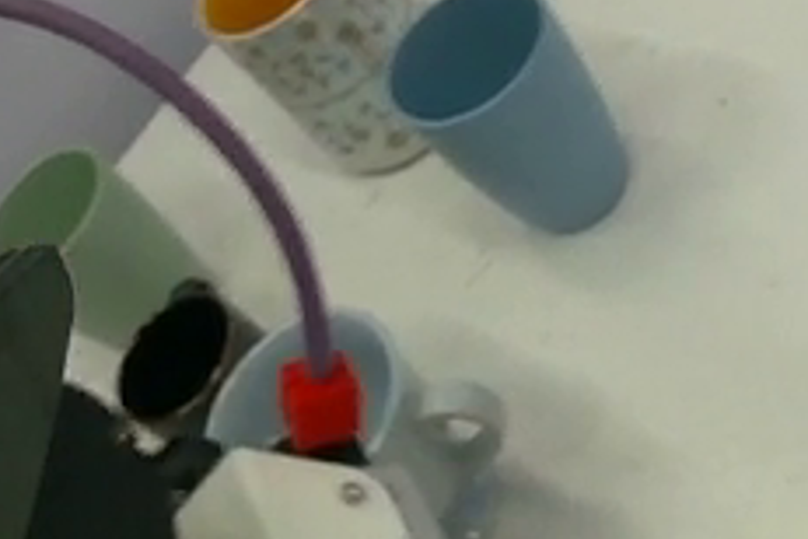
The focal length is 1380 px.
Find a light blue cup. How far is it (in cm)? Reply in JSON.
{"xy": [533, 113], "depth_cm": 55.1}
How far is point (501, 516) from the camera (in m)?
0.55
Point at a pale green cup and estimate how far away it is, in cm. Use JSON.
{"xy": [75, 208], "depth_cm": 67.6}
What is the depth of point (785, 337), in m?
0.53
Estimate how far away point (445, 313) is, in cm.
62.7
